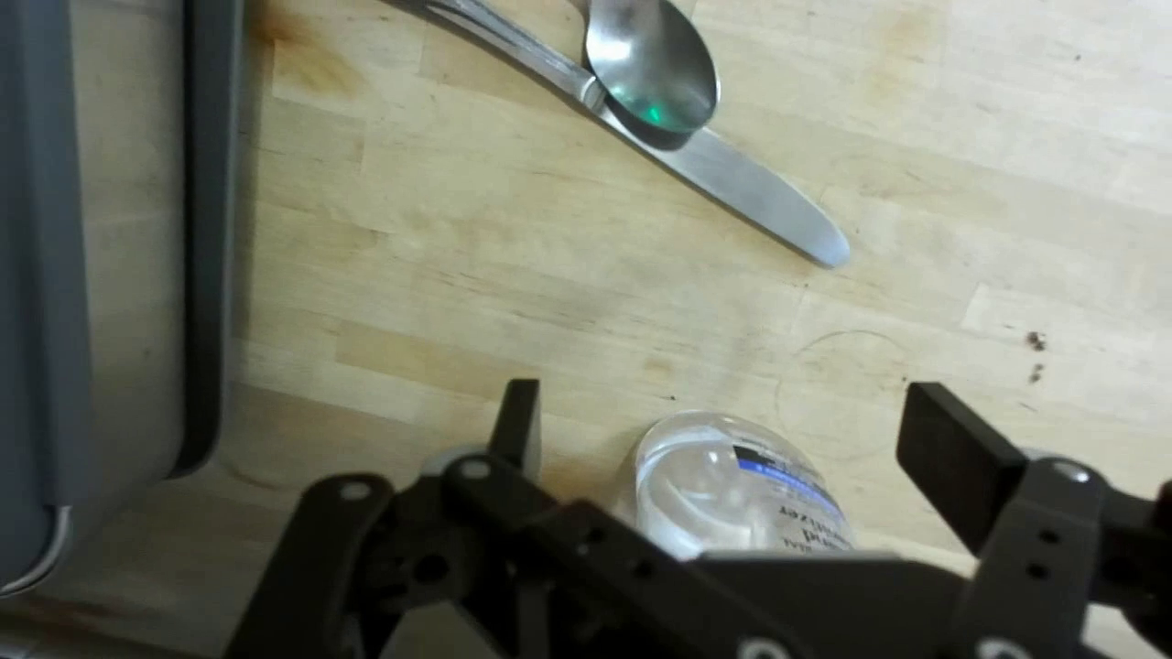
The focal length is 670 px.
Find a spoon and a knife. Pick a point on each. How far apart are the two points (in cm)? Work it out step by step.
Spoon: at (648, 56), depth ~ 27.0 cm
Knife: at (698, 156), depth ~ 28.6 cm
Offset across the image ~ 4.3 cm
Depth offset = 28.6 - 27.0 = 1.6 cm
Distance = sqrt(offset across the image**2 + depth offset**2) = sqrt(4.3**2 + 1.6**2) = 4.6 cm
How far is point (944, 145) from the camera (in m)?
0.28
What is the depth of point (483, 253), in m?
0.31
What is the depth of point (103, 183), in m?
0.20
